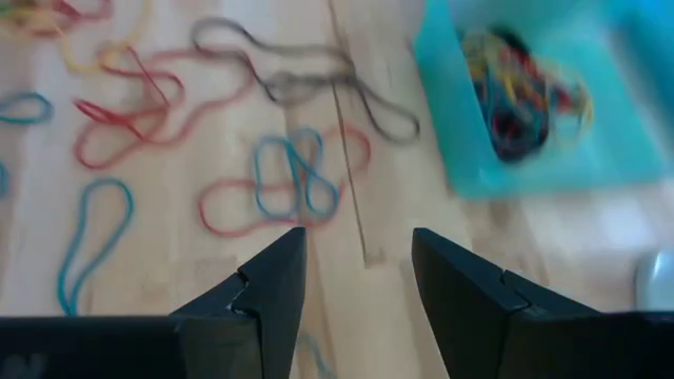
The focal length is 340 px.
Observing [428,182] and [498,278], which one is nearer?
[498,278]

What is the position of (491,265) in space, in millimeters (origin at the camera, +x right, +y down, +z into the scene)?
(35, 18, 77)

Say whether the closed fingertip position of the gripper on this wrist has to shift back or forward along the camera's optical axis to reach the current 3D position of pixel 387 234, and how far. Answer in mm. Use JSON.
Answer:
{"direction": "forward", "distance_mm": 148}

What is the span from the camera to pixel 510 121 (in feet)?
0.94

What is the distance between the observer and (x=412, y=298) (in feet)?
0.80

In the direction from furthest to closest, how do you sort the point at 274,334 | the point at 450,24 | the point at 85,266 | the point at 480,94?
the point at 480,94, the point at 450,24, the point at 85,266, the point at 274,334

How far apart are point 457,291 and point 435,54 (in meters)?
0.25

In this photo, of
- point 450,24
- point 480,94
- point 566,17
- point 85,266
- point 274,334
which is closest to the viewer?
point 274,334

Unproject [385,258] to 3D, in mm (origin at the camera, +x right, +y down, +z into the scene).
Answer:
(37, 51, 251)

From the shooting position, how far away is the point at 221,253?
23.1cm

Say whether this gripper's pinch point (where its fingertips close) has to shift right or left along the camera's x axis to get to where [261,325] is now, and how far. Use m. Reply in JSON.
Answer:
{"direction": "left", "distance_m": 0.023}

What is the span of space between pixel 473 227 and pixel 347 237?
104 millimetres

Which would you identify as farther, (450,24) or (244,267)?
(450,24)

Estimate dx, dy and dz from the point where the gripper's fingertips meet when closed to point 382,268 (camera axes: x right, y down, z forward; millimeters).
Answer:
(24, 40, 138)

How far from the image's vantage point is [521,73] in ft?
0.97

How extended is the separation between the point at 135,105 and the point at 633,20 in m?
0.48

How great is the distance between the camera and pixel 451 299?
80mm

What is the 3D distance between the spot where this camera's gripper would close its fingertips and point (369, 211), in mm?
153

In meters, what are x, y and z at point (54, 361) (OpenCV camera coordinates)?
(-0.030, 0.018, 0.036)

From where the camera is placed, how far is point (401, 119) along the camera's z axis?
11.63 inches

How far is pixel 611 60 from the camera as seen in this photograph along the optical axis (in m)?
0.37

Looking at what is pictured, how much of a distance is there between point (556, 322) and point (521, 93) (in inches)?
11.25

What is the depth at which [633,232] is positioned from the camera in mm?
300

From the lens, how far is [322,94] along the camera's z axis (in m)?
0.29

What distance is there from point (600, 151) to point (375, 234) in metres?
0.25

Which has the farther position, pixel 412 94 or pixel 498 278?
pixel 412 94

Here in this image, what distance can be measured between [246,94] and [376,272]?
172 millimetres
